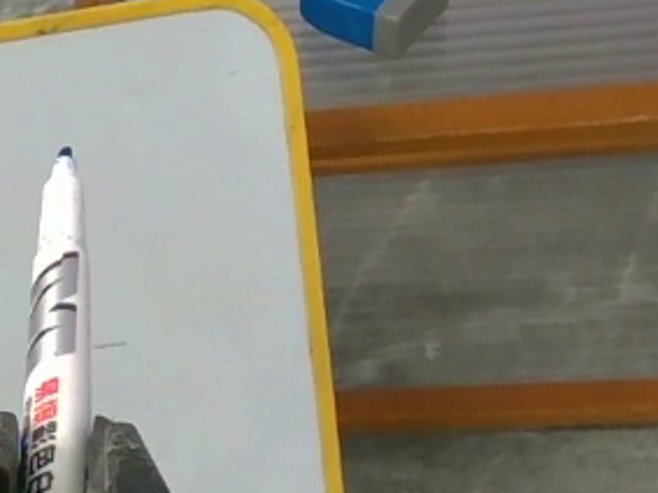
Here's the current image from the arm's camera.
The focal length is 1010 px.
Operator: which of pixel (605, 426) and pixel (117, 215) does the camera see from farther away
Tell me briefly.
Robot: I think pixel (605, 426).
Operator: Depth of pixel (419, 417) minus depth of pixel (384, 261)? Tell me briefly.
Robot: Approximately -82 millimetres.
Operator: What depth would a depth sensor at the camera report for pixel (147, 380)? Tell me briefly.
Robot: 332 millimetres or so.
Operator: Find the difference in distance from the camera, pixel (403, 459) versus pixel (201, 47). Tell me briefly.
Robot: 170 millimetres.
